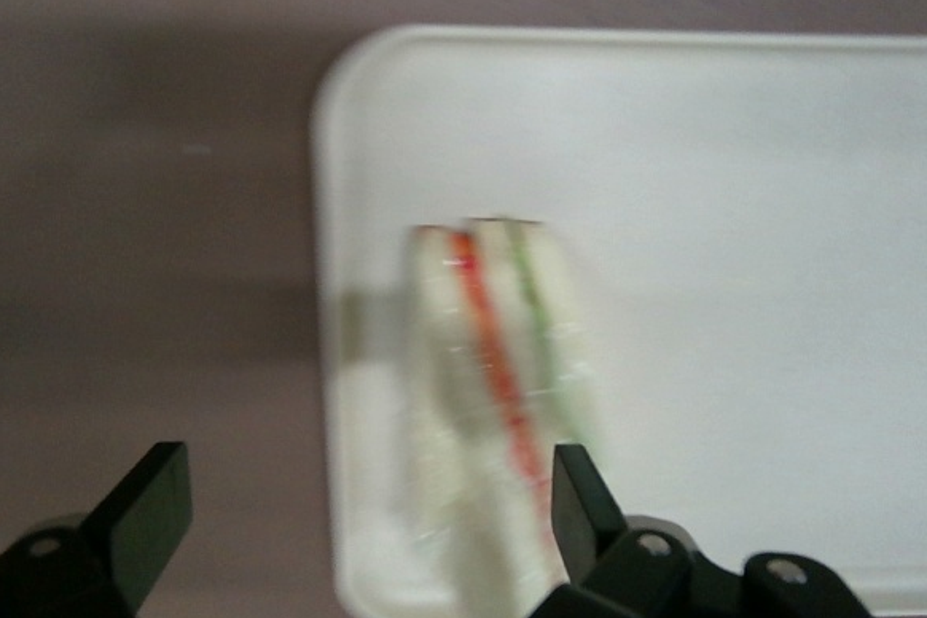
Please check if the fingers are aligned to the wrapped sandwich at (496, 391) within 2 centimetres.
no
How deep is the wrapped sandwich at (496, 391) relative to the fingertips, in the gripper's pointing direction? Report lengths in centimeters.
6.1 centimetres
